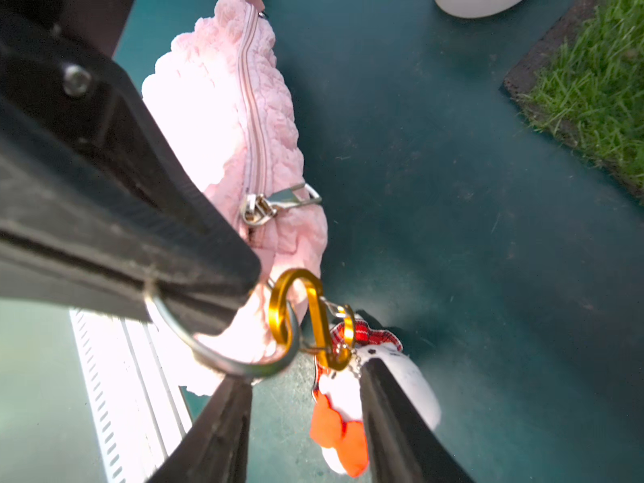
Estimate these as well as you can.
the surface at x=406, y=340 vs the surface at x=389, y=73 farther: The surface at x=389, y=73
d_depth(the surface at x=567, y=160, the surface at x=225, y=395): 0.102 meters
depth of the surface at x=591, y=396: 0.163 meters
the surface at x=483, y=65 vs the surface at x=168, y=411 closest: The surface at x=483, y=65
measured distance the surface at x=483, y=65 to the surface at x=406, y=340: 0.193 meters
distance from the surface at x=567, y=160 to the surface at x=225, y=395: 0.224 meters
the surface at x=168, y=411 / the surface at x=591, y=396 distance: 0.326 meters
